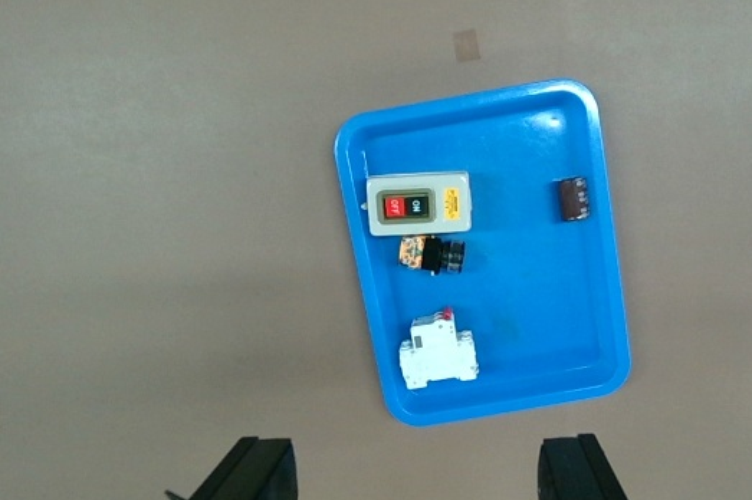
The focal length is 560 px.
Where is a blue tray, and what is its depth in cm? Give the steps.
Pixel: (537, 293)
Opposite edges: (460, 97), (513, 410)
Size in pixels = √((513 - 460)² + (410 - 97)²) = 317 px
True size ≈ 33.2 cm
Distance from the camera = focal length × true size / size in pixels = 560 × 33.2 / 317 = 58.6 cm
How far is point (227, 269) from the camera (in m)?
0.602
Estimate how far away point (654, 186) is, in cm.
58.9
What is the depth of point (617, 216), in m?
0.595
